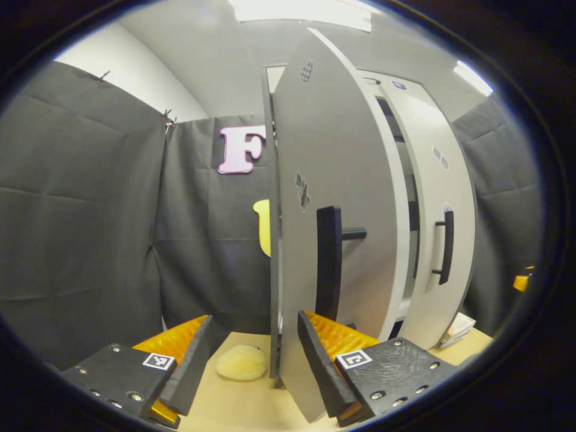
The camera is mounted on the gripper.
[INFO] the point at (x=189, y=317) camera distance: 28.9 inches
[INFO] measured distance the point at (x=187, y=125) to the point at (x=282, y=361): 53.6 inches
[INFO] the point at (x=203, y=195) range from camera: 33.9 inches
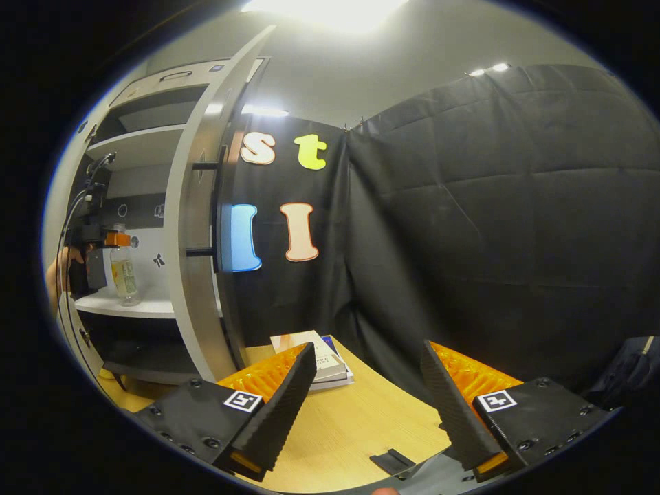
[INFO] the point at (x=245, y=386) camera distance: 3.3 inches
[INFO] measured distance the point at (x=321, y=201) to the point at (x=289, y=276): 18.2 inches
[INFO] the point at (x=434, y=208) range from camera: 27.9 inches
